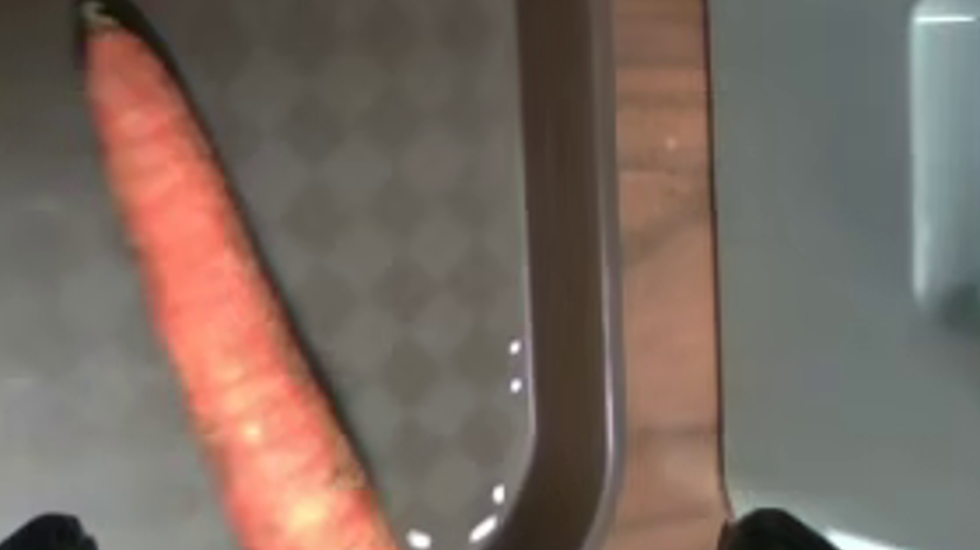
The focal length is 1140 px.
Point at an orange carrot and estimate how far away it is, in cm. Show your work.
Location: (295, 485)
Edge pixels: (173, 365), (281, 315)
Size in the image = sqrt((281 - 173)**2 + (365 - 315)**2) = 119 px
Real size ~ 2.1 cm
Depth = focal length * real size / size in the image = 1140 * 2.1 / 119 = 20.1 cm
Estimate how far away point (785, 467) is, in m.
0.257
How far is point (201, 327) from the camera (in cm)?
20.0
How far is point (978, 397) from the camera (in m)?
0.210
